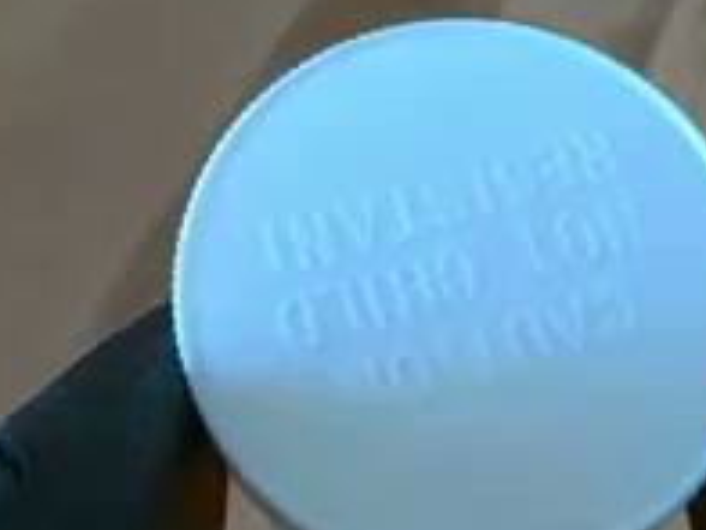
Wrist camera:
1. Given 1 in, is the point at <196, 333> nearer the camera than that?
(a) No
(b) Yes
a
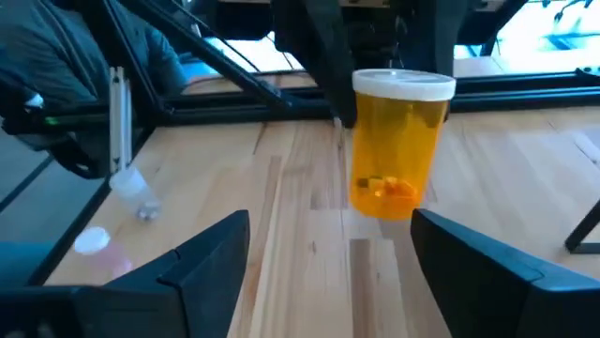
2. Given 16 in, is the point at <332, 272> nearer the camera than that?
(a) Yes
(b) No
a
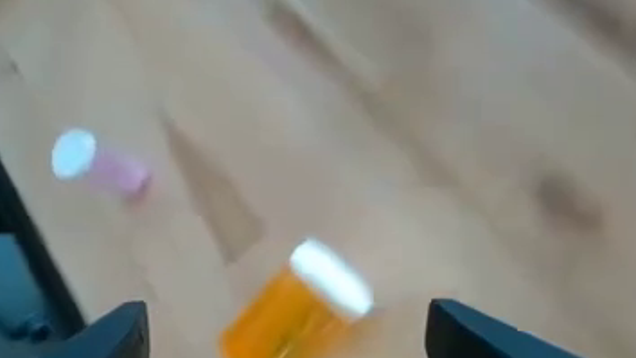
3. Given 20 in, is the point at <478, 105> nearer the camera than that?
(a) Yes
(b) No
a
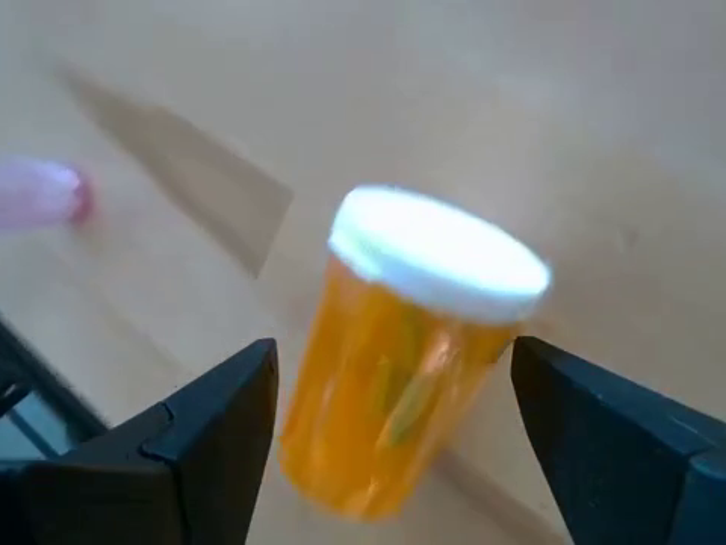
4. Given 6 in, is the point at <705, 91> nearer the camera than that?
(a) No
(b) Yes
b
